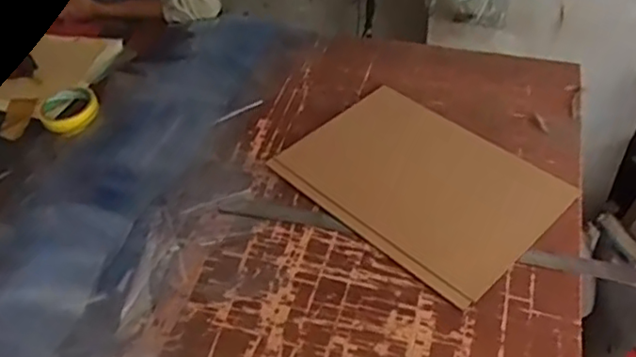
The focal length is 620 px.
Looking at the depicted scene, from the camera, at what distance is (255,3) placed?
1.761 metres

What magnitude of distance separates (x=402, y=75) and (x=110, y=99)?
48.0cm

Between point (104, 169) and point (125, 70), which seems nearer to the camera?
point (104, 169)

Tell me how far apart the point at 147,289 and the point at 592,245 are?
41.79 inches

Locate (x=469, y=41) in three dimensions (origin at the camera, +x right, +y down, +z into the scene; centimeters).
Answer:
(32.4, -29.2, 132.6)

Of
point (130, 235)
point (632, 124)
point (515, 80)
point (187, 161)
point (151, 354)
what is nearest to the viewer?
point (151, 354)

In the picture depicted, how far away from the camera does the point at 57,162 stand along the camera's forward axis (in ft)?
3.074

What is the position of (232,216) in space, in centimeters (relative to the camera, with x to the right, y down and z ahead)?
(-11.4, 5.1, 83.4)

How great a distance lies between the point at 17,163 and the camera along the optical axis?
944mm

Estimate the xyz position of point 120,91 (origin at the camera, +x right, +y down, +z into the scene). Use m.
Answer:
(-0.320, -0.141, 1.011)

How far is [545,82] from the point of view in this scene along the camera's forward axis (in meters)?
0.981

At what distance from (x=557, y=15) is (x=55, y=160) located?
0.917 m

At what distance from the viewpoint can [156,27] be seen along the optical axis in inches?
47.89

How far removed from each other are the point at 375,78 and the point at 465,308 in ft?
1.490

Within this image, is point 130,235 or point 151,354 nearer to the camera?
point 151,354

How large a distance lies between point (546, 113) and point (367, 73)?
29.0 centimetres

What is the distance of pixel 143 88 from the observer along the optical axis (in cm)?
99.6

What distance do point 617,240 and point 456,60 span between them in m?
0.566

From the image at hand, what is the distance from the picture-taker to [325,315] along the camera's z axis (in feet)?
2.362

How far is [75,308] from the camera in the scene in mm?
724

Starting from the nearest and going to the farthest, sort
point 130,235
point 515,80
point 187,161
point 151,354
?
point 151,354 < point 130,235 < point 187,161 < point 515,80

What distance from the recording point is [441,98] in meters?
1.001

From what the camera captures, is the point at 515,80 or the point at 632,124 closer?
the point at 515,80
